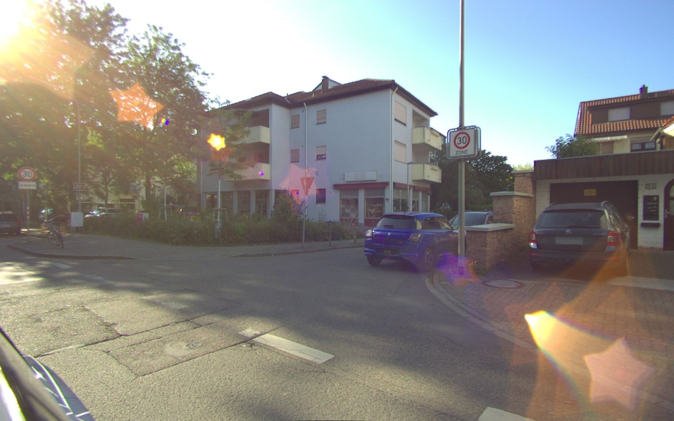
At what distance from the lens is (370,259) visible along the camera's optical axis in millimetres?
9559

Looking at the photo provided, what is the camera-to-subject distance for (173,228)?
14.7 m

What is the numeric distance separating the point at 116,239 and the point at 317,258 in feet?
34.3

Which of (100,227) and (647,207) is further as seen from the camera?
(100,227)

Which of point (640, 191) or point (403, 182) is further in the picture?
point (403, 182)

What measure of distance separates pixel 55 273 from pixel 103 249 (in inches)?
183

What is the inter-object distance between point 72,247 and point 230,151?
25.3ft

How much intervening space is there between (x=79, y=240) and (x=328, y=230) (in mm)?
10752

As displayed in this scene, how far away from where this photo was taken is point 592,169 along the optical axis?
1019 cm

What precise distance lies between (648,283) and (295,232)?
11766 millimetres

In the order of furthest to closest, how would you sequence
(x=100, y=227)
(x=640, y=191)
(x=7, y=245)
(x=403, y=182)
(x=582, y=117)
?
(x=582, y=117)
(x=403, y=182)
(x=100, y=227)
(x=7, y=245)
(x=640, y=191)

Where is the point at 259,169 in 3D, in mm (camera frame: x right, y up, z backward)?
(-5515, 2914, -26598)

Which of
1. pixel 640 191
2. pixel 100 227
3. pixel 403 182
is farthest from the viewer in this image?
pixel 403 182

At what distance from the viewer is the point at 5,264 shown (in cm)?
904

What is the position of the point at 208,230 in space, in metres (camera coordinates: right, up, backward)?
(-5.00, -0.83, -14.22)

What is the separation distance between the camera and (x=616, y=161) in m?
9.85

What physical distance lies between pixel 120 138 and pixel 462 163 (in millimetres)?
27120

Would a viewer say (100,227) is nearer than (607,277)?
No

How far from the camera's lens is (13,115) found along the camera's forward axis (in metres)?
20.8

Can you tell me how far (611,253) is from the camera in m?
6.45

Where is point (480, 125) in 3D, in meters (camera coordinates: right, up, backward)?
(3.28, 1.79, -7.71)

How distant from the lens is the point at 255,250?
39.1ft

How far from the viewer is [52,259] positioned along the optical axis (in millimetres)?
10105
